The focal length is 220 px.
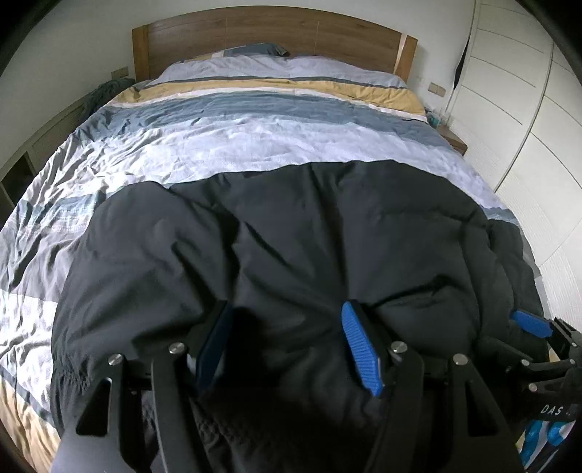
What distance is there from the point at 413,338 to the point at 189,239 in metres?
0.141

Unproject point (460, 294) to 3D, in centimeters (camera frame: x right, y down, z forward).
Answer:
(10.8, 3.1, 10.7)

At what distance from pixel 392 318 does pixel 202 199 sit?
14.6 cm

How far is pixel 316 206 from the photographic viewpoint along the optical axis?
0.140 m

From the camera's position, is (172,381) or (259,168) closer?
(172,381)

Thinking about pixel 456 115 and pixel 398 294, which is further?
pixel 456 115

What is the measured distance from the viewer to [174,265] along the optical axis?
122 millimetres

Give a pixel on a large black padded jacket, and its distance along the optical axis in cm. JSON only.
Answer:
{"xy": [291, 226], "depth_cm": 13.9}

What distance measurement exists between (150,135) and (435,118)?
171.1 centimetres

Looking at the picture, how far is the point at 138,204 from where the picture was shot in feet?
0.487

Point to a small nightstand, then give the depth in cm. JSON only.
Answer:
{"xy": [453, 138], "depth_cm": 112.0}

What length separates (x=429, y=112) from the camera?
1.187 meters

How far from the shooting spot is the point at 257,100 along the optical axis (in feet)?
2.239

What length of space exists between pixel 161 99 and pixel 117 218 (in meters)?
0.969

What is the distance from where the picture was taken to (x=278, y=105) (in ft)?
2.156

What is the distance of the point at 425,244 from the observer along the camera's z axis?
0.123m

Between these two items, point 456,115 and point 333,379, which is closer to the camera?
point 333,379

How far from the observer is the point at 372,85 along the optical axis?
34.94 inches

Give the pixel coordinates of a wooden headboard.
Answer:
(276, 32)

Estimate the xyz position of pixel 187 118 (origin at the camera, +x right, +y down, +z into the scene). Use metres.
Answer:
(-0.314, -0.394, 0.566)
